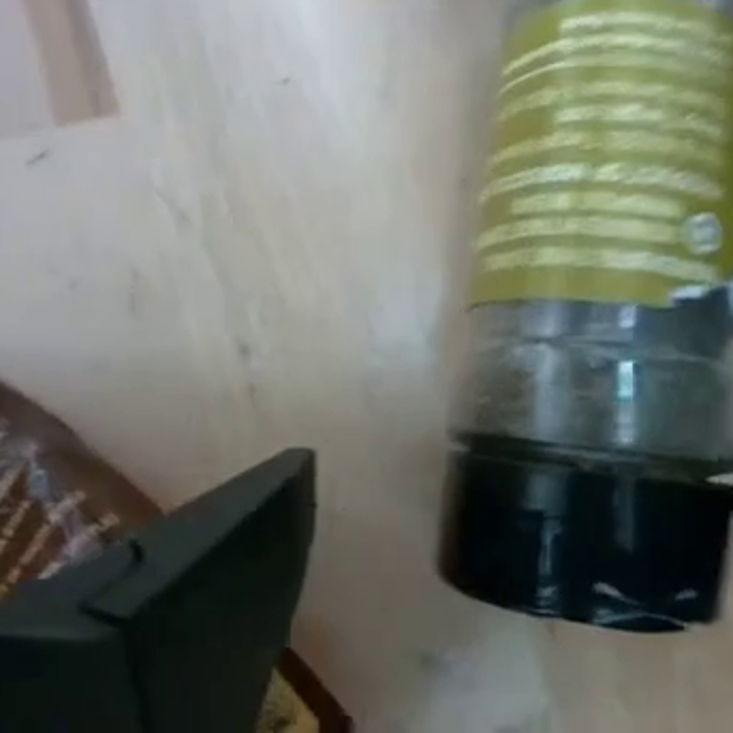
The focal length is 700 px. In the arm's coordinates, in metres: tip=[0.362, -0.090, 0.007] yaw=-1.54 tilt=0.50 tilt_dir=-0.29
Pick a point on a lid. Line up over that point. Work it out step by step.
Lid: pixel (586, 543)
Spot straight below the gripper: (531, 475)
Error right in the picture: about 0.003 m
Error up in the picture: about -0.008 m
Picture right, in the arm's axes = (cos(yaw), sin(yaw)) = (cos(-1.54), sin(-1.54)) = (0.031, -1.000)
Picture up, in the arm's axes = (-sin(yaw), cos(yaw)) = (1.000, 0.031)
Move = error right * picture right + error up * picture up = 0.003 * (0.031, -1.000) + (-0.008) * (1.000, 0.031) = (-0.008, -0.003) m
Goal = tip + move = (0.362, -0.090) + (-0.008, -0.003) = (0.354, -0.093) m
Distance to move = sqrt((-0.008)^2 + (-0.003)^2) = 0.009 m
Lined up to begin with (within 0.02 m)? 0.009 < 0.02, so yes
